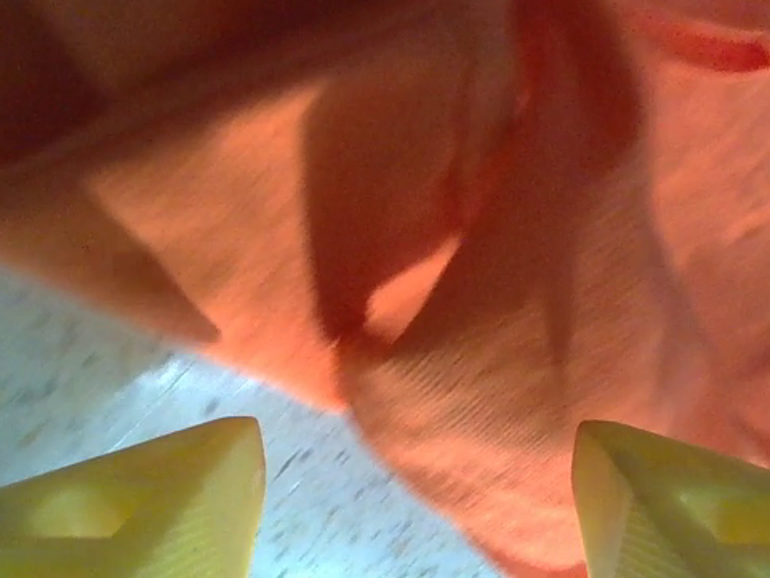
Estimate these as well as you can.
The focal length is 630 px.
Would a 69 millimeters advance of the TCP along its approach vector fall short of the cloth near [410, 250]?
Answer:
no
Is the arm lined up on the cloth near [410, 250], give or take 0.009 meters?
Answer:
no
